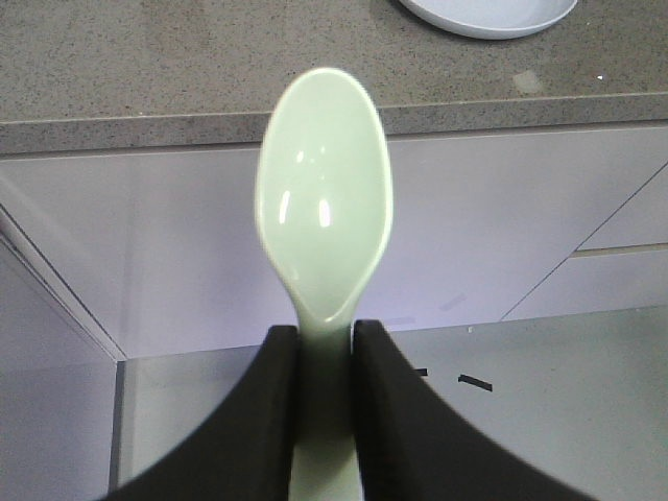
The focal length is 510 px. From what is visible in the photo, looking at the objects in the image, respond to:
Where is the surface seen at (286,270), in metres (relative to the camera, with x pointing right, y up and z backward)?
(-0.008, -0.010, -0.120)

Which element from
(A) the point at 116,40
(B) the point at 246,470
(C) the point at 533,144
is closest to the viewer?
(B) the point at 246,470

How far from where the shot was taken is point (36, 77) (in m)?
0.471

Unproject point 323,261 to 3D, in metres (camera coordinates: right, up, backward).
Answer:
(0.001, -0.008, -0.121)

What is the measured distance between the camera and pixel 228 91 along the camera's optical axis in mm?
480

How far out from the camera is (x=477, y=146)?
22.32 inches

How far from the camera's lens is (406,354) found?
1233 millimetres

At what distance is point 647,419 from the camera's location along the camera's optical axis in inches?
47.57

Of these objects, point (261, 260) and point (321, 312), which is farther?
point (261, 260)

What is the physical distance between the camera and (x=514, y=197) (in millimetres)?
676

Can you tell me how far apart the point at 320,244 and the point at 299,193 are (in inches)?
0.53

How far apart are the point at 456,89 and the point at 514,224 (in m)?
0.312

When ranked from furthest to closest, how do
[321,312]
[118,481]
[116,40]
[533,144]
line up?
[118,481] → [533,144] → [116,40] → [321,312]

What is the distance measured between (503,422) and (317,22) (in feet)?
3.315

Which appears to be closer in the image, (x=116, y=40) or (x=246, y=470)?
(x=246, y=470)

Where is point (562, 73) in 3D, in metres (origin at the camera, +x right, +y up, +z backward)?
(0.247, 0.156, -0.524)

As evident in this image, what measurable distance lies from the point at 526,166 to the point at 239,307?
20.44 inches

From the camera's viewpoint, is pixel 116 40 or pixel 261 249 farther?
pixel 261 249

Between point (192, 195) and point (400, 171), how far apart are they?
23.8 centimetres

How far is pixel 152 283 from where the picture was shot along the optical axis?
2.505ft

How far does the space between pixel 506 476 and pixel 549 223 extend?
0.760 metres

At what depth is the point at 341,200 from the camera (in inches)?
4.85

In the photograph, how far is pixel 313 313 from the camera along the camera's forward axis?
116 mm
